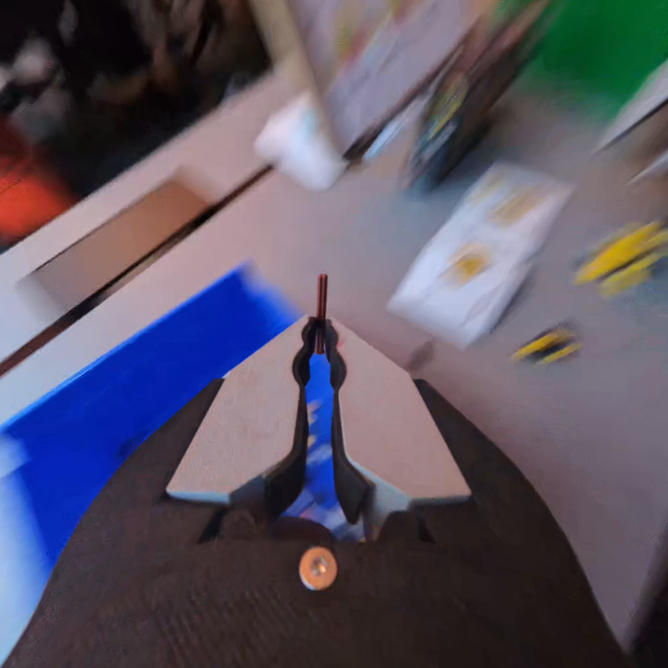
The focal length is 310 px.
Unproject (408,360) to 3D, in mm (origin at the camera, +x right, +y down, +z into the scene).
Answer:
(78, 29, 336)

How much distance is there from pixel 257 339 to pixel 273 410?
10.53 inches

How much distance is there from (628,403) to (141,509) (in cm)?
41.2

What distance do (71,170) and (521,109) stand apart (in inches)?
78.20

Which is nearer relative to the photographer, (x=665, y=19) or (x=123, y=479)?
(x=123, y=479)

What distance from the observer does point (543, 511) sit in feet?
0.202

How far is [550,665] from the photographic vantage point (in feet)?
0.130

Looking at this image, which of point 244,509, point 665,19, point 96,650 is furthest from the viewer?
point 665,19

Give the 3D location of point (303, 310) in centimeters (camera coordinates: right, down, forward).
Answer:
(-3.7, -2.6, 36.5)

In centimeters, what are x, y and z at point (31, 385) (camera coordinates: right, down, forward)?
(-32.9, 5.7, 32.5)

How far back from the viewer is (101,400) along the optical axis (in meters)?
0.247

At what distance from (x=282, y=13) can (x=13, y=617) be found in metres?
0.540

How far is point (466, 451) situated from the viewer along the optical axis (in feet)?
0.241

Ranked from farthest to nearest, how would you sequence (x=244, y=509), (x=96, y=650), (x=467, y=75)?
(x=467, y=75)
(x=244, y=509)
(x=96, y=650)

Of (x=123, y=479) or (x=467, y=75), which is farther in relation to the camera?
(x=467, y=75)

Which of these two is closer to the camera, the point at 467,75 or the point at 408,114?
the point at 467,75

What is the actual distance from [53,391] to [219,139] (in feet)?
1.486

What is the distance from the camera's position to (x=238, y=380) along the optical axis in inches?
3.64

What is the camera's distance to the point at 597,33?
455 mm

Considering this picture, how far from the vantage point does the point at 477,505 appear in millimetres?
62

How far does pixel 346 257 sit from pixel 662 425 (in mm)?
357

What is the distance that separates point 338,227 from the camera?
1.380 ft

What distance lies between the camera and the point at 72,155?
1.618 metres
